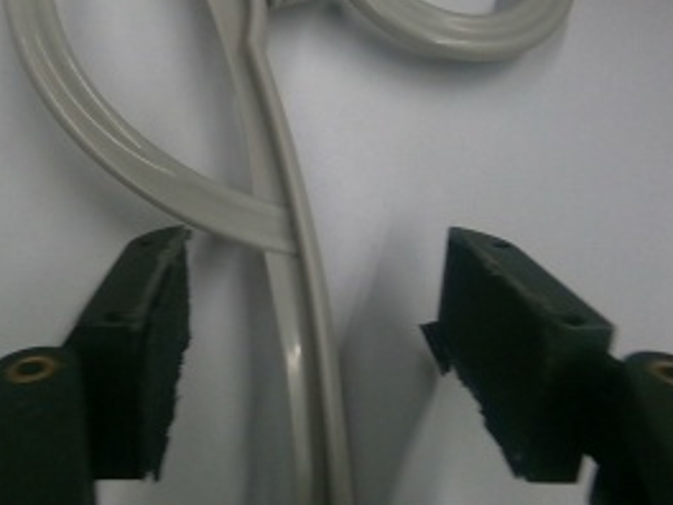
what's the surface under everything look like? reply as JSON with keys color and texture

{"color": "pale grey-white", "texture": "smooth and plain"}

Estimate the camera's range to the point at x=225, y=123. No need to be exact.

The camera is 0.12 metres from the point at x=225, y=123.

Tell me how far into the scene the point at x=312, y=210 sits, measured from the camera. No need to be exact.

I'd say 0.12 metres.

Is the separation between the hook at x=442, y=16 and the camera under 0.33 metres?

Yep

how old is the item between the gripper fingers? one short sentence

I can't tell its age from a photo.

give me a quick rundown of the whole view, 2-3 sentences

A glossy grey object that looks like a plastic hanger lies on a plain pale surface, with a long straight part running from the top to the bottom of the view and curved parts on the left and upper right. Two dark gripper fingers sit on either side of the straight part, open and not closed on it. Nothing else is in view.

